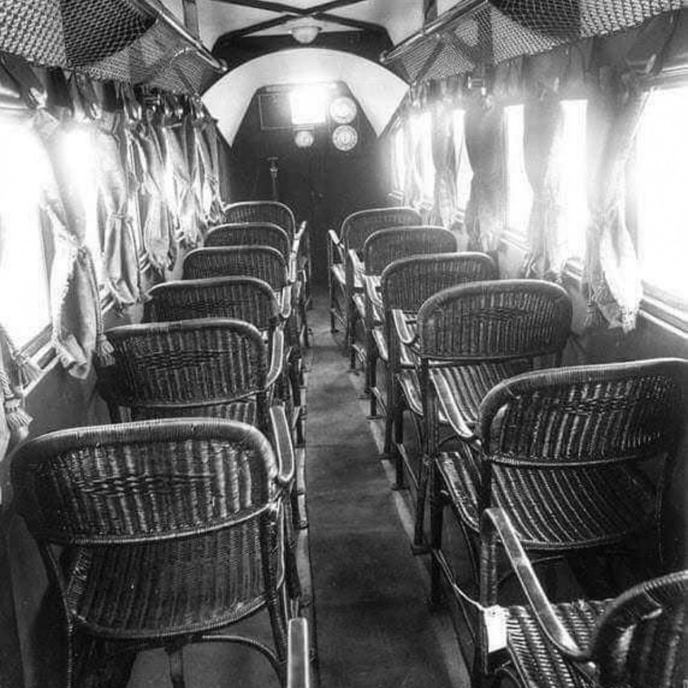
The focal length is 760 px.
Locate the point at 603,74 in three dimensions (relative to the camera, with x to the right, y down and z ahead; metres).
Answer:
(0.90, -0.93, 2.62)

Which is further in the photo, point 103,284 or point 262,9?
point 262,9

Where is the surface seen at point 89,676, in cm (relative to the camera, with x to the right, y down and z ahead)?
(-73, 96, 218)

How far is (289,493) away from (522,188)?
2731 millimetres

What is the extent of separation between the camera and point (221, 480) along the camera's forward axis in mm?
1620

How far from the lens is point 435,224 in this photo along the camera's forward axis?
5.65 m

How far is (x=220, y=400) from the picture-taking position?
2.61 metres

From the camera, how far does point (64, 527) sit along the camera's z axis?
5.40ft

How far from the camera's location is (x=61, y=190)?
8.56 ft

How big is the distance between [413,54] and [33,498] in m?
4.12

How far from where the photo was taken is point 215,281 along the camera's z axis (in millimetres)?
3117

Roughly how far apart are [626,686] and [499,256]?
354 centimetres

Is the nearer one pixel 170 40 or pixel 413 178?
pixel 170 40

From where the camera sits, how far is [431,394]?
270 cm

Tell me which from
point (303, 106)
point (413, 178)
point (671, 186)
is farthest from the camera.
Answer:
point (303, 106)

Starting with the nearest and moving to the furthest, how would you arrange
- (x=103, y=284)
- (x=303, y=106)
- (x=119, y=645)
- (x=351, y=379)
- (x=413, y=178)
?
(x=119, y=645) → (x=103, y=284) → (x=351, y=379) → (x=413, y=178) → (x=303, y=106)

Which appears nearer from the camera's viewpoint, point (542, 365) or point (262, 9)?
point (542, 365)

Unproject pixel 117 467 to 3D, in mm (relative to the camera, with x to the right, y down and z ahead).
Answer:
(-471, 256, 1571)

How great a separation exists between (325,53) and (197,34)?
91.1 inches

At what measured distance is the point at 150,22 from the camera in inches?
121

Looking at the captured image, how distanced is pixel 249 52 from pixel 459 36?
399 cm

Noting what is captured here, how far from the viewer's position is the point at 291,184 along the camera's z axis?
8688 mm

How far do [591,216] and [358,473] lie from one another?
1.70 meters
